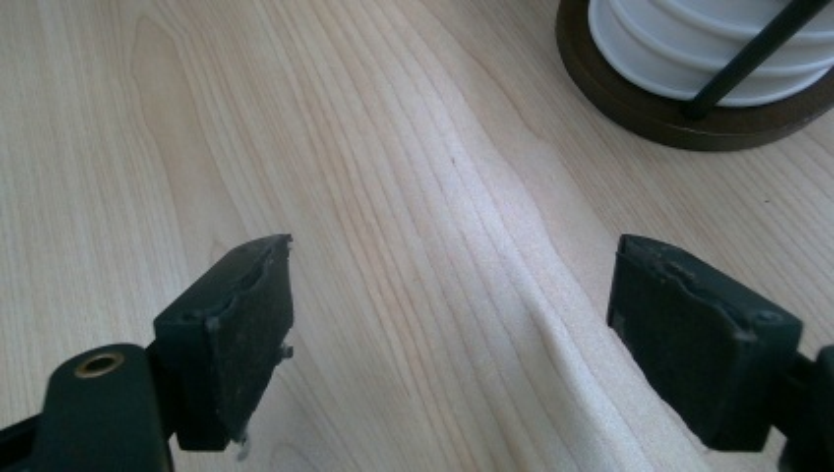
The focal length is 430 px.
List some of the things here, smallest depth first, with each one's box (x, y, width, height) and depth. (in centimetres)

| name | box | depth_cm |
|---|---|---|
| white ribbed cup | [588, 0, 246, 106] | 13.4 |
| dark brown wooden stand | [557, 0, 277, 151] | 15.0 |

